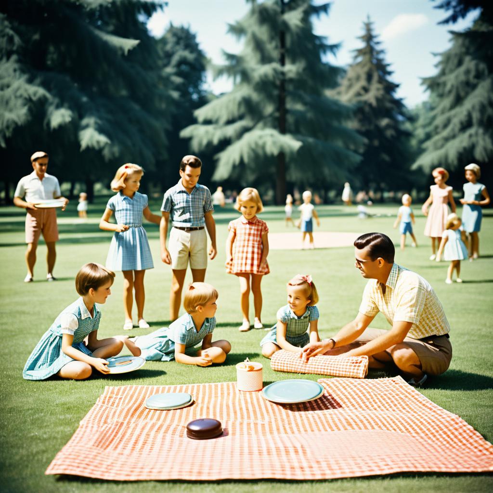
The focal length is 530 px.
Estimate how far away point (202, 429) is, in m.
3.129
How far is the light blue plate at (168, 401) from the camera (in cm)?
368.8
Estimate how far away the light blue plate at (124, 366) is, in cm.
443.4
